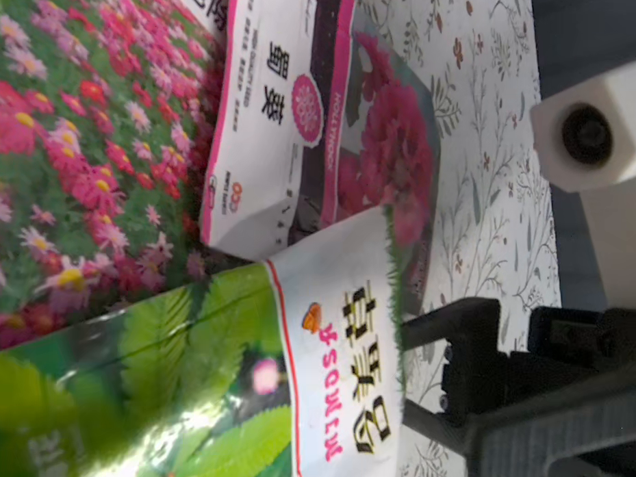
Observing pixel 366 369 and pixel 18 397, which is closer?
pixel 18 397

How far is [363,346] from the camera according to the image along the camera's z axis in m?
0.160

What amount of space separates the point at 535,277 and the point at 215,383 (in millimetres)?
434

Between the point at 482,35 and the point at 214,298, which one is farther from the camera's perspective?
the point at 482,35

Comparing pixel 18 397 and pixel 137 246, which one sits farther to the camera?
pixel 137 246

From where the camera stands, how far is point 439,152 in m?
0.290

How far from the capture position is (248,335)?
0.125 meters

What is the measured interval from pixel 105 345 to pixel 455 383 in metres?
0.149

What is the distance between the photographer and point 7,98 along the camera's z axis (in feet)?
0.292

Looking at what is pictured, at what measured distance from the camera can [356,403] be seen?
0.157 metres

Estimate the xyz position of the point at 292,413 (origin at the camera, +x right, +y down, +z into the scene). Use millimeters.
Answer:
(-8, 49, 136)

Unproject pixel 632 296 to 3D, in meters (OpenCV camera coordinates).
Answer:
(0.093, 0.018, 0.168)

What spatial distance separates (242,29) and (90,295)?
0.094m

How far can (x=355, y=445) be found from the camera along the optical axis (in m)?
0.159

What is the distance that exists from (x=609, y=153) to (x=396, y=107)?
105 millimetres

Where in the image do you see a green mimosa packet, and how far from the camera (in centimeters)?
(179, 462), 10.7 centimeters

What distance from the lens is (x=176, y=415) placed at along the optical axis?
0.349 feet

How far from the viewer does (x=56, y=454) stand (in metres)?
0.086
